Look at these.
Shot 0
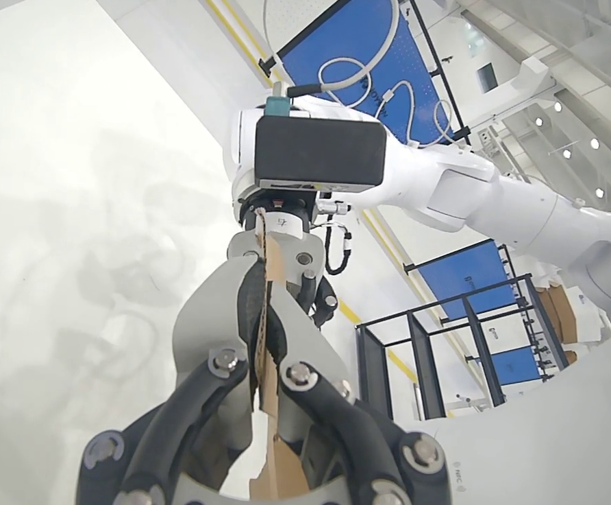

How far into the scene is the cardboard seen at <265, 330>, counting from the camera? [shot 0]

10.8cm.

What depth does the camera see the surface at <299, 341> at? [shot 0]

9.9cm.

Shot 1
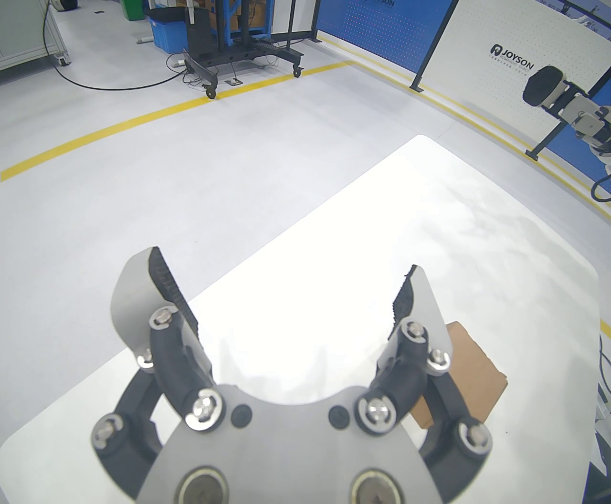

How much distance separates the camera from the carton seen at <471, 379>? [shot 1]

22.1cm.

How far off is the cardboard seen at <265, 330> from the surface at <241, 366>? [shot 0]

2.4cm.

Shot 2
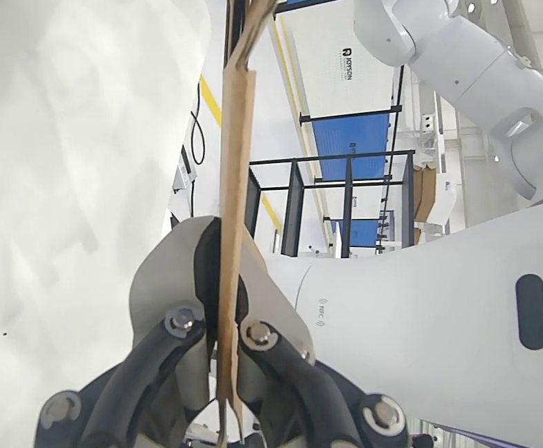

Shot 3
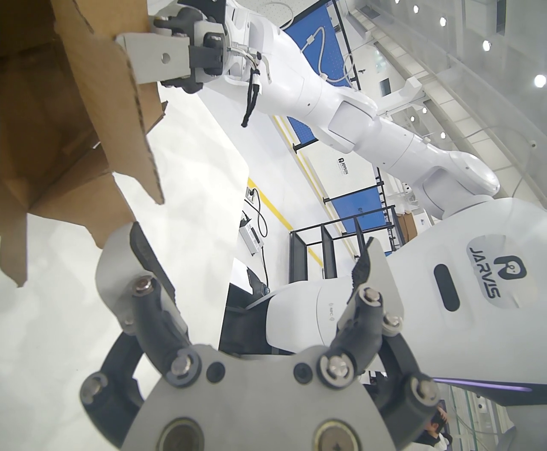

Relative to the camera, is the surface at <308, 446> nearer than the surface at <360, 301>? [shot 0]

Yes.

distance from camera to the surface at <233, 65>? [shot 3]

22.5cm.

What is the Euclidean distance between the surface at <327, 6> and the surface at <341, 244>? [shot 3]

350.3cm.

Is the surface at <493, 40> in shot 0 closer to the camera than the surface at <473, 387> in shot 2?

No.

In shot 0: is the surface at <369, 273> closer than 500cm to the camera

Yes.

